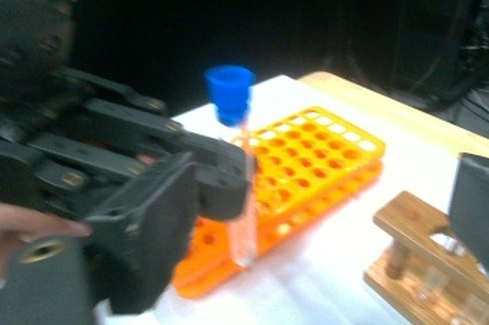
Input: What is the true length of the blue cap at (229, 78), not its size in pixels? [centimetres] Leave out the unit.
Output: 2.1
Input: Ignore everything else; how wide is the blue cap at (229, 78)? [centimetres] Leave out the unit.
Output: 1.4
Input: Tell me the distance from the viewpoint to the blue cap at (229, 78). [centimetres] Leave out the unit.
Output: 11.3
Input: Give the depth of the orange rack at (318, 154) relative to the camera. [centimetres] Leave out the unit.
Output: 33.1
